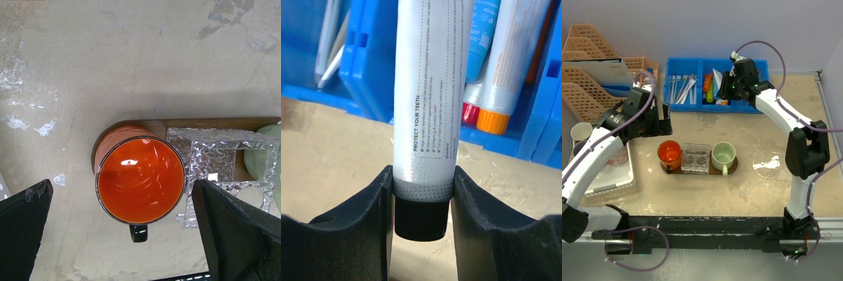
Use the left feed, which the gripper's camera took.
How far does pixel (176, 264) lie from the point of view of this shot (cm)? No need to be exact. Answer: The camera is 40 cm from pixel (176, 264).
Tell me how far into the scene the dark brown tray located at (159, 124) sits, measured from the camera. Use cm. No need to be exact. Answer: The depth is 32 cm.
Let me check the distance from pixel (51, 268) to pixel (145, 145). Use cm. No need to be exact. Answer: I'd say 23 cm.
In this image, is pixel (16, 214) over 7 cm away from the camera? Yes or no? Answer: Yes.
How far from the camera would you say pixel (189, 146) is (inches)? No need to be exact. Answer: Its depth is about 10 in.
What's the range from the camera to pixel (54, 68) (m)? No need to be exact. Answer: Roughly 0.31 m from the viewpoint.
